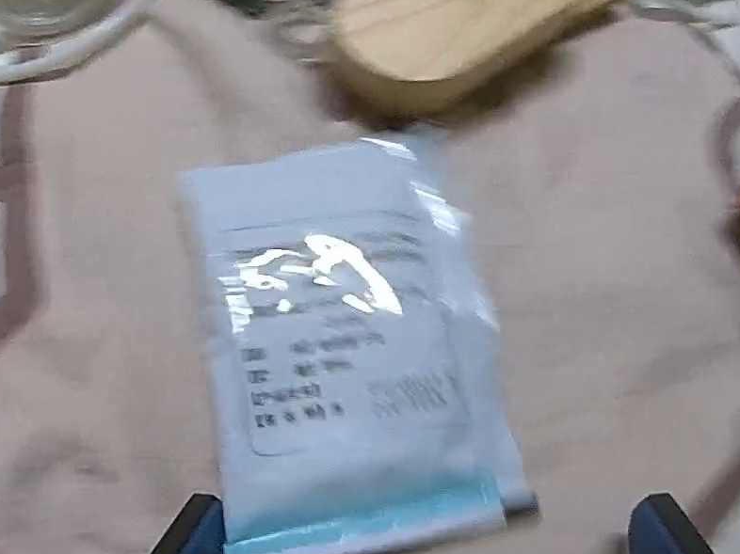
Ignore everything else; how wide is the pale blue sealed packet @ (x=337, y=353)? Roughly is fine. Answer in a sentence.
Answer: The estimated width of the pale blue sealed packet @ (x=337, y=353) is 3 inches.
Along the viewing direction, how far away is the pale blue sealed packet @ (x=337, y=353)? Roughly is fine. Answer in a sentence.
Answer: The camera sees the pale blue sealed packet @ (x=337, y=353) at a depth of 5 inches.
